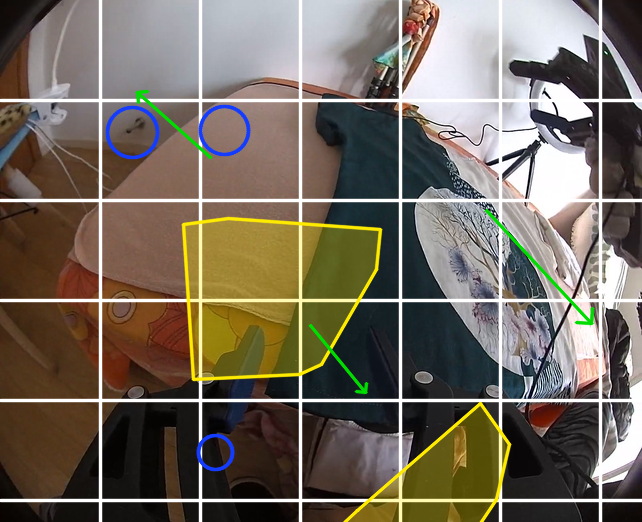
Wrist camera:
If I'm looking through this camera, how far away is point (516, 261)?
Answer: about 27.4 cm
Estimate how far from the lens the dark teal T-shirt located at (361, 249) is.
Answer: about 19.2 cm
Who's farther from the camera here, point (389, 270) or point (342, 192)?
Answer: point (342, 192)
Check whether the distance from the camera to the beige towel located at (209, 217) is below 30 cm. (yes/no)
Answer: yes
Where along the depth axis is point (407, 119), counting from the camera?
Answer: about 43.3 cm
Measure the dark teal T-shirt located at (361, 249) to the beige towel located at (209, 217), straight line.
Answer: about 12.3 cm
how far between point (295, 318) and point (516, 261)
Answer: about 33.4 cm
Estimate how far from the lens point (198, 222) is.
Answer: about 17.3 cm
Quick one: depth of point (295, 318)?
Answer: about 14.6 cm
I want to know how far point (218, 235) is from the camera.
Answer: about 17.2 cm
